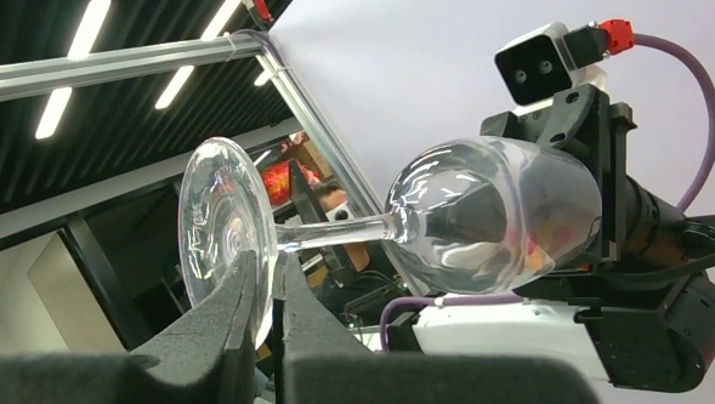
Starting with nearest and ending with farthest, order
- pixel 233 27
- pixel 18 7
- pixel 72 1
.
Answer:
1. pixel 18 7
2. pixel 72 1
3. pixel 233 27

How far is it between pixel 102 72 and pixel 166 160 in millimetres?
4153

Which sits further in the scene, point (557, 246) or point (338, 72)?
point (338, 72)

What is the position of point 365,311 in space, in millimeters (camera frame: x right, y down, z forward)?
(11, 185, 895)

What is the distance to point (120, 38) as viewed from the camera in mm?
2616

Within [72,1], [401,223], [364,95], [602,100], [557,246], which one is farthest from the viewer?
[72,1]

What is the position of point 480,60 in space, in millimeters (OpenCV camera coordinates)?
(167, -197, 747)

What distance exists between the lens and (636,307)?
34.9cm

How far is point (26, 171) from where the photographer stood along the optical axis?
3264mm

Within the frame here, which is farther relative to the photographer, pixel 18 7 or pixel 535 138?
pixel 18 7

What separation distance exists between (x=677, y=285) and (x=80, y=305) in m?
4.41

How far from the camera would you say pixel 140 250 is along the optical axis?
14.260 feet

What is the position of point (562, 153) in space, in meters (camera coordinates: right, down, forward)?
(0.103, -0.025, 0.279)

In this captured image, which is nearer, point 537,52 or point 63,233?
point 537,52

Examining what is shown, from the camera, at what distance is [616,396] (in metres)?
0.80

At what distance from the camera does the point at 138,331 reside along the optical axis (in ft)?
12.78

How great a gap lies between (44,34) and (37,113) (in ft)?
2.54

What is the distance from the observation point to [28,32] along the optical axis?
2.15 meters

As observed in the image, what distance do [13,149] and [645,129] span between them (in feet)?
11.10

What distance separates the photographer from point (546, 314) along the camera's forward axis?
41.3 cm

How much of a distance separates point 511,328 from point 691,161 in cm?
37.5

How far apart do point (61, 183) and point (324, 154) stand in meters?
3.55

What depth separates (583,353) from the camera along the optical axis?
0.40 metres
